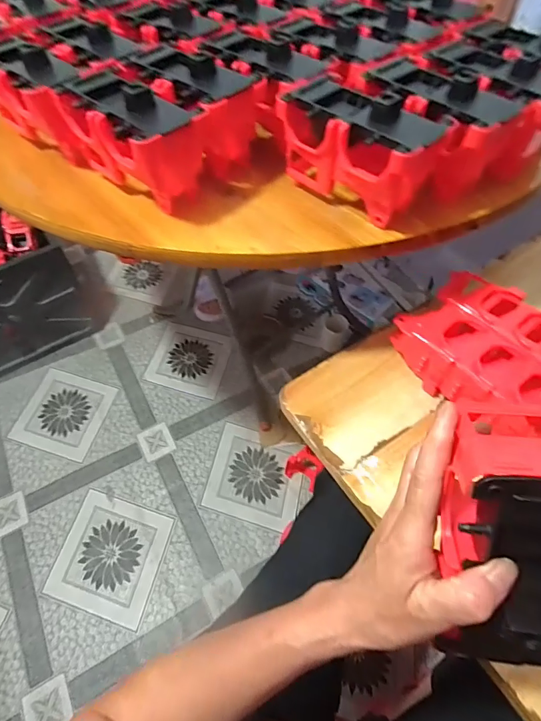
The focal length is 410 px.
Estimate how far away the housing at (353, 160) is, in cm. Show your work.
Edge pixels: (277, 103), (428, 180)
Physical span ≈ 16.4 cm
Span in the image = sqrt((428 - 277)^2 + (180 - 103)^2) = 169 px
Depth = focal length * physical span / span in the image = 410 * 16.4 / 169 = 39.8 cm
